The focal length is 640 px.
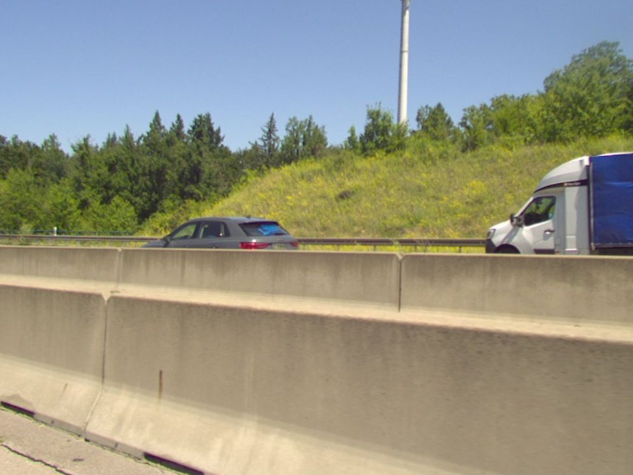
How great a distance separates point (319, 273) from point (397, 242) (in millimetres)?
3393

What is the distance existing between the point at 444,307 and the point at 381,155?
3506 cm

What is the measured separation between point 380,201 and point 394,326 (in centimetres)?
2801

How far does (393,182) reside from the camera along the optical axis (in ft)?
121

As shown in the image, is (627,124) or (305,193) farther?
(305,193)

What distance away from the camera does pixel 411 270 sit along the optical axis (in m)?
7.70

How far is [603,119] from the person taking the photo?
33574 millimetres

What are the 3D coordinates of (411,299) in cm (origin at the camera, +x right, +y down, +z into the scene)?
(112, 72, 768)

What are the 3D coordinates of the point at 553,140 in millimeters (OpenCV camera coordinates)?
(12802, -5113, 35053)

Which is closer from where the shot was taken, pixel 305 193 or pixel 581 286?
pixel 581 286

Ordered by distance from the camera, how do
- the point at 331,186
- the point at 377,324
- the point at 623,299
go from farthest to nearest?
the point at 331,186 → the point at 377,324 → the point at 623,299

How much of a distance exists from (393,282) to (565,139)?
29546mm

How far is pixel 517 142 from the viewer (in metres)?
35.3

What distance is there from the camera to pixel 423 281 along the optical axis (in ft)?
24.8

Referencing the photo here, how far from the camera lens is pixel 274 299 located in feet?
29.8

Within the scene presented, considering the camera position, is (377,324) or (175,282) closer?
(377,324)

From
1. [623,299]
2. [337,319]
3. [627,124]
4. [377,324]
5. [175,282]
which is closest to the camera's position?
[623,299]

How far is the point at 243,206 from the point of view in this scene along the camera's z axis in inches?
1663

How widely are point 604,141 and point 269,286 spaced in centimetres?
2788

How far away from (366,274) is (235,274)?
239cm

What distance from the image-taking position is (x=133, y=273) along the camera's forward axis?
11.3 meters

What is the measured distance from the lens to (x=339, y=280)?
8369 millimetres

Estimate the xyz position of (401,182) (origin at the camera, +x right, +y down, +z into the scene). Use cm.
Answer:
(480, -304, 3664)
